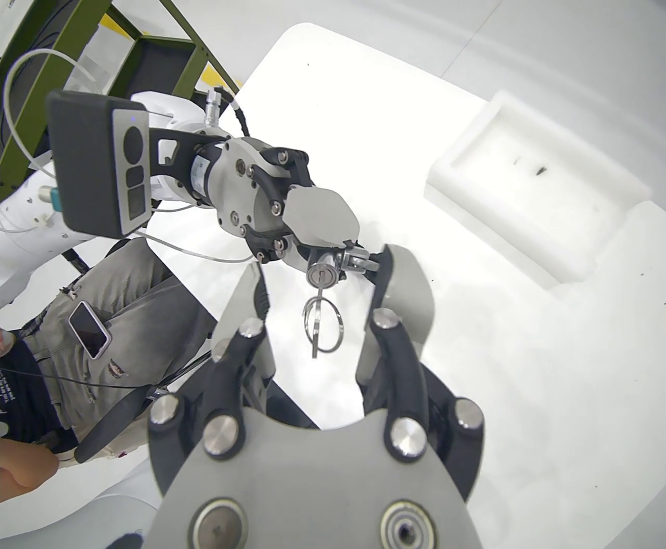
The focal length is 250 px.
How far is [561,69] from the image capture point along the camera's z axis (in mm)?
901

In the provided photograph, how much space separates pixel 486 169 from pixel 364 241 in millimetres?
222

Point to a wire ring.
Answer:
[340,316]

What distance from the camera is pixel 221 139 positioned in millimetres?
213

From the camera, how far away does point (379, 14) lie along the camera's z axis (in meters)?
1.144

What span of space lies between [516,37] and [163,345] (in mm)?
1801

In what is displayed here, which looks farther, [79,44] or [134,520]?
[79,44]

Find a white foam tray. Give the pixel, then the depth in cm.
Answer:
(469, 201), 36.2 cm

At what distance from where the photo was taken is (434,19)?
107.2 centimetres

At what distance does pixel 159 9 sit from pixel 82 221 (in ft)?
8.137

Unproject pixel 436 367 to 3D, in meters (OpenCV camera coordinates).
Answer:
(0.180, 0.158, 0.378)

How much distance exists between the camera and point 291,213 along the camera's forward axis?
0.148m

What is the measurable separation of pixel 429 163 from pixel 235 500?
469 millimetres

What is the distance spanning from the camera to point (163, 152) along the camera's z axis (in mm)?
194

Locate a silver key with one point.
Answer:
(317,322)

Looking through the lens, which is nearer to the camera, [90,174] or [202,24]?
[90,174]

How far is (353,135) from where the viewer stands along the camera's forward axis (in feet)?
1.466

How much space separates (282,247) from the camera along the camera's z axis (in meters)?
0.177

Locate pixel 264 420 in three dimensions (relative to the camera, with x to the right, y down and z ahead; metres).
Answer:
(-0.015, 0.040, 0.063)

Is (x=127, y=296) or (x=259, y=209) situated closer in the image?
(x=259, y=209)
